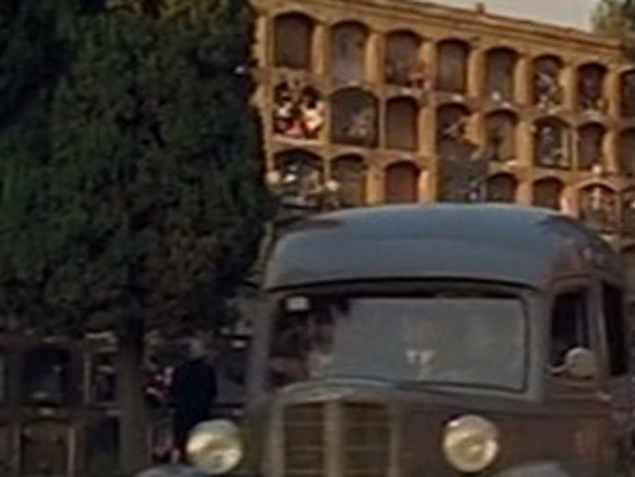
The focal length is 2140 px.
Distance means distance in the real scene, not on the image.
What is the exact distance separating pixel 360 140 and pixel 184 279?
6.80 m

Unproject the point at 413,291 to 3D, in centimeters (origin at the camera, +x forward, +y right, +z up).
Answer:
(1159, 52, -29)

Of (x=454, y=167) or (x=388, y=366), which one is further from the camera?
(x=454, y=167)

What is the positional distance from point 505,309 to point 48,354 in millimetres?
20751

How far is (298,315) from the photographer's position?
11.8 m

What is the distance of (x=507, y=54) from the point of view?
32004mm

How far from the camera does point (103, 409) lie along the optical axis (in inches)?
1259

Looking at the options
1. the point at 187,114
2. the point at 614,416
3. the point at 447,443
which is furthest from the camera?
the point at 187,114

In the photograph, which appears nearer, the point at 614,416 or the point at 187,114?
the point at 614,416

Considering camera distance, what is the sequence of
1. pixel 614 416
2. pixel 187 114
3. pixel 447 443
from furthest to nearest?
1. pixel 187 114
2. pixel 614 416
3. pixel 447 443

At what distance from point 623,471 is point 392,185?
17.2 metres

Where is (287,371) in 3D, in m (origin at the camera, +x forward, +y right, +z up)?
(11.63, -0.16, -0.72)

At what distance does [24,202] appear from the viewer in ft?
82.5

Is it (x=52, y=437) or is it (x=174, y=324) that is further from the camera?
(x=52, y=437)

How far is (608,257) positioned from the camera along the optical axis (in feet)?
43.2

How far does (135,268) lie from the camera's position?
81.3 ft

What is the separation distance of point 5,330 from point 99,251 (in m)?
5.87

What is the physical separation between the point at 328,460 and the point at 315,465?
6cm

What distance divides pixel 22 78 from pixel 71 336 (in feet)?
52.2

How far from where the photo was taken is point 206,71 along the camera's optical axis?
24.5 metres

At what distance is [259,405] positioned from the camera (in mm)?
11120

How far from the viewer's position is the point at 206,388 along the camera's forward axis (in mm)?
22515

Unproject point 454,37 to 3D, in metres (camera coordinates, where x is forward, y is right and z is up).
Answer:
(31.90, 2.04, 2.99)
